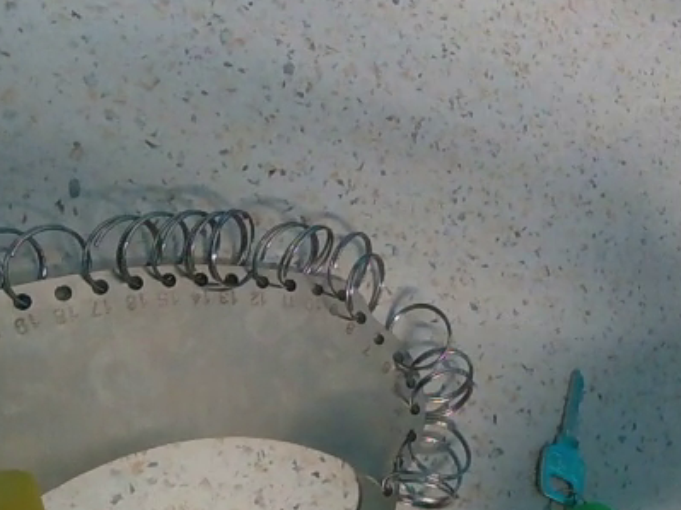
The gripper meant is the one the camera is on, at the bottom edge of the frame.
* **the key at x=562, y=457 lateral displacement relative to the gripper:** right by 0.075 m
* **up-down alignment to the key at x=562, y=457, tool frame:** down by 0.110 m
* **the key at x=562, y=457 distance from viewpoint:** 0.256 m
